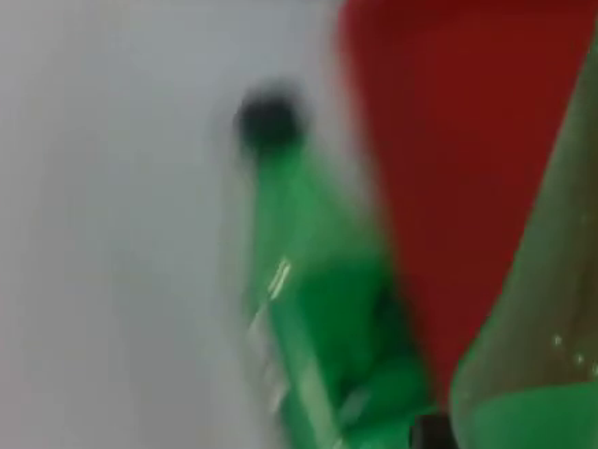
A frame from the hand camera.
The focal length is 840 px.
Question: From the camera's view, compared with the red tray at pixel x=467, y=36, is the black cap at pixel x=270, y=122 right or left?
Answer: left

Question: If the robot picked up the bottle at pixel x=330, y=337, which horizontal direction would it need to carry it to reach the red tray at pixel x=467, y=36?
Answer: right

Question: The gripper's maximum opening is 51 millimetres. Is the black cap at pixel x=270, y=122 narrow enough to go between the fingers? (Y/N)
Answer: Y.

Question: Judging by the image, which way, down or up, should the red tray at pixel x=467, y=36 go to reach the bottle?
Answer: down

